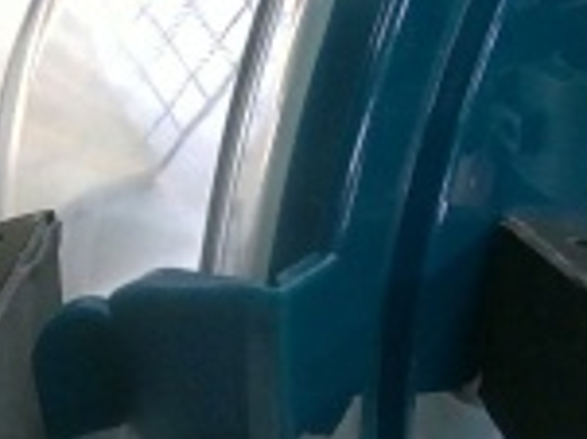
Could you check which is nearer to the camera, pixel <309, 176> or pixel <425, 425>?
Pixel <309, 176>
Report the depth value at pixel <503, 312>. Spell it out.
Eleven centimetres
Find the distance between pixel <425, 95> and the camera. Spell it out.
Nine centimetres
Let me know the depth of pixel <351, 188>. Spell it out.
Nine centimetres
